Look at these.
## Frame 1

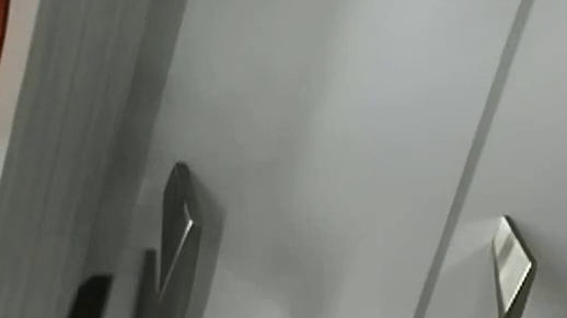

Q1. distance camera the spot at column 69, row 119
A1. 27.6 cm

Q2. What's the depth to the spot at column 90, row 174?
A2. 28.6 cm

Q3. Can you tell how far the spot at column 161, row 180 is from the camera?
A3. 32.1 cm

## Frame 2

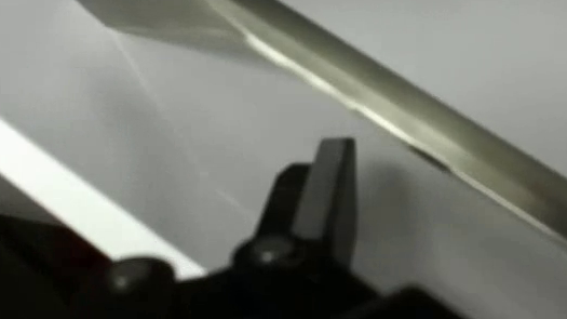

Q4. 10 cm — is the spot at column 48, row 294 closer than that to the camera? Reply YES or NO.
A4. NO

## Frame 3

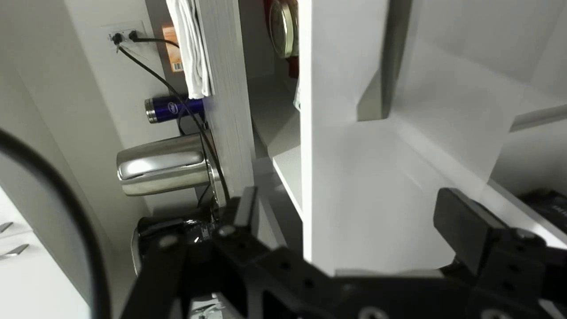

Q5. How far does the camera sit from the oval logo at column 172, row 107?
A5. 106.5 cm

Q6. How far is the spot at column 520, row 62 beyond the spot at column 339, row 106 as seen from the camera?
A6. 3.6 cm

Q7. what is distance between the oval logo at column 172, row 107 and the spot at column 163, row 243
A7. 103.3 cm

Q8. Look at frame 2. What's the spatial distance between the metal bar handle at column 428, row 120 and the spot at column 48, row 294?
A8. 16.0 cm

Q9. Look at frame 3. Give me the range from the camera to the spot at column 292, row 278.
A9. 8.6 cm

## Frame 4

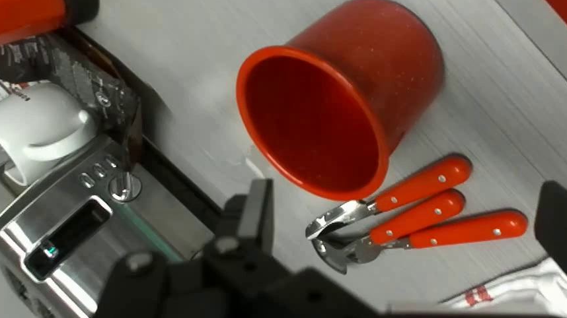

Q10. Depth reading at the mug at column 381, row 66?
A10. 22.4 cm

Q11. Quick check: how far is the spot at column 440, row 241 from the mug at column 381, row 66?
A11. 16.7 cm

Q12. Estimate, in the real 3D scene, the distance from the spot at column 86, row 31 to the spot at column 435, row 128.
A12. 39.3 cm

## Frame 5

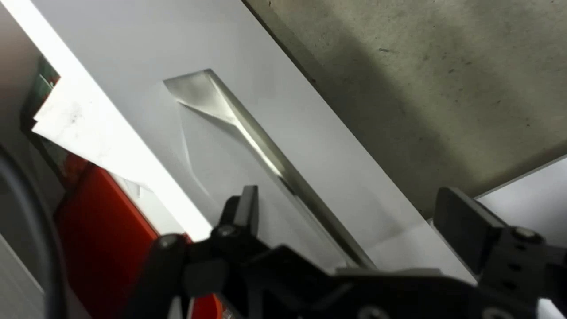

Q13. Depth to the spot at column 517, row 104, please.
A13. 82.6 cm

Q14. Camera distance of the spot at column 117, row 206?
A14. 39.4 cm

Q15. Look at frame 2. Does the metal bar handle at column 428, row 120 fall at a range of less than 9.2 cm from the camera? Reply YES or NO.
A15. NO

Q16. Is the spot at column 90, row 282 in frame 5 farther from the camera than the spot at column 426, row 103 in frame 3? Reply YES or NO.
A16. YES

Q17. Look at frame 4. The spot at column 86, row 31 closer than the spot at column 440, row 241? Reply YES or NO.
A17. NO

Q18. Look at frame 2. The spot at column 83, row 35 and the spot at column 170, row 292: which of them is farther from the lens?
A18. The spot at column 83, row 35

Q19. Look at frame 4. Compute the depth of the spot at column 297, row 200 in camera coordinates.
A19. 45.9 cm

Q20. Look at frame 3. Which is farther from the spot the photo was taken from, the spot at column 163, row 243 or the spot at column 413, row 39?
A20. The spot at column 413, row 39

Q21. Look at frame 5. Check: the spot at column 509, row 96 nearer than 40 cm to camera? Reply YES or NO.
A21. NO

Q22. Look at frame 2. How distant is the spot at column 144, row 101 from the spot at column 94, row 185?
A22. 2.3 cm

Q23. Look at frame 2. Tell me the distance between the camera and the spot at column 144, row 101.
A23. 18.7 cm

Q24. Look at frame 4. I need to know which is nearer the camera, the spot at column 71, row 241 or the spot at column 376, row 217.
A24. The spot at column 376, row 217

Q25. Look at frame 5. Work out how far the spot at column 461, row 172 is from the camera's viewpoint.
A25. 93.0 cm

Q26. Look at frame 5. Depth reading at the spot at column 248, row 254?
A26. 10.3 cm

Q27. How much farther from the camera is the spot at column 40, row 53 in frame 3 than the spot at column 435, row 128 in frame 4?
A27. 56.7 cm

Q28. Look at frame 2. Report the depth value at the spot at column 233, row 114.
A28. 18.5 cm

